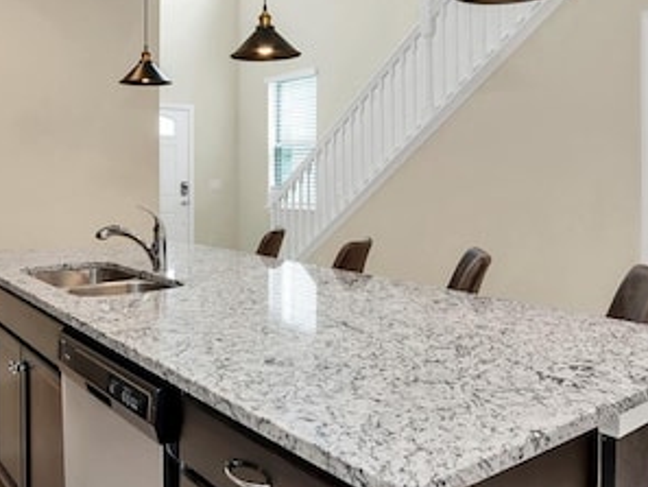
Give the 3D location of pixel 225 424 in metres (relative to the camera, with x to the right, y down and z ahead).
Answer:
(-0.19, 0.33, 1.32)

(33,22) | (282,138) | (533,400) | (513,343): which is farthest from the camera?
(282,138)

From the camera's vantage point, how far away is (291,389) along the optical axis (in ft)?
4.24

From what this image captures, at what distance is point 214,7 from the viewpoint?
7.77m

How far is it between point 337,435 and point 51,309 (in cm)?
121

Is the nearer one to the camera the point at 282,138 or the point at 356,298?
the point at 356,298

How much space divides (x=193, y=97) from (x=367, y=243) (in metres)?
5.28

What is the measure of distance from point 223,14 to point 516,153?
4900mm

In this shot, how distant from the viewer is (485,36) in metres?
4.23

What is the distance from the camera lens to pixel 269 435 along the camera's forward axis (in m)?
1.14

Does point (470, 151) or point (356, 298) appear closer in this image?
point (356, 298)

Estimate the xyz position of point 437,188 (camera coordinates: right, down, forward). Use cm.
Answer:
(73, -37, 458)

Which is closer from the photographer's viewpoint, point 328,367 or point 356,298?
point 328,367

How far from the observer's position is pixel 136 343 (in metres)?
1.58

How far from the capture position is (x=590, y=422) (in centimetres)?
122

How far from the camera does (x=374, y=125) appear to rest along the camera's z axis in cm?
505

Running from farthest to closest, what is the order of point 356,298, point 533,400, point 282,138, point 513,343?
point 282,138, point 356,298, point 513,343, point 533,400

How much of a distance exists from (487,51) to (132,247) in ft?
7.93

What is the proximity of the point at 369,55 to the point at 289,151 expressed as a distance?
1.63 meters

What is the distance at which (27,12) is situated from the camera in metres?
4.25

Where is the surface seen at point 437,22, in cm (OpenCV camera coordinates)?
(74, -147, 450)

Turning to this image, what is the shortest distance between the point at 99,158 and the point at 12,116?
2.17 feet

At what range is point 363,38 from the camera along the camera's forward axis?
6.65 metres
